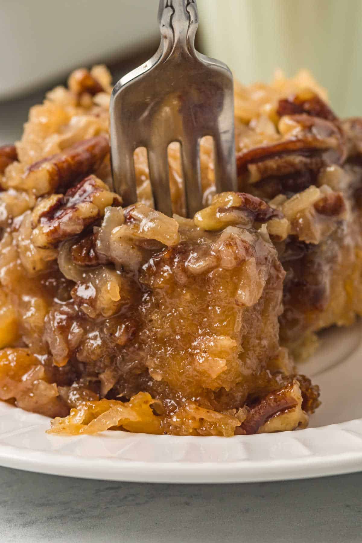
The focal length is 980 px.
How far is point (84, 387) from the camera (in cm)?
19.2
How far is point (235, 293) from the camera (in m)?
0.177
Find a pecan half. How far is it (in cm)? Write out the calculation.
Position in the image: (295, 149)
Edge pixels: (237, 168), (342, 133)
Size in the image = sqrt((342 - 237)^2 + (168 - 133)^2) = 111 px
Physical size ≈ 2.3 cm
Distance = focal length * physical size / size in the image = 980 * 2.3 / 111 = 20.3 cm
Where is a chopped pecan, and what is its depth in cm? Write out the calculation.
Position in the image: (71, 211)
Edge pixels: (32, 236), (108, 189)
Size in the image = sqrt((108 - 32)^2 + (236 - 189)^2) = 89 px
Physical size ≈ 1.7 cm
Distance = focal length * physical size / size in the image = 980 * 1.7 / 89 = 18.7 cm
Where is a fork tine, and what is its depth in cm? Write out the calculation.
Position in the image: (191, 176)
Edge pixels: (190, 139), (193, 215)
Size in the image = sqrt((193 - 190)^2 + (215 - 139)^2) = 76 px
Physical size ≈ 1.5 cm
Distance = focal length * physical size / size in the image = 980 * 1.5 / 76 = 19.3 cm
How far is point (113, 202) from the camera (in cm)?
18.9
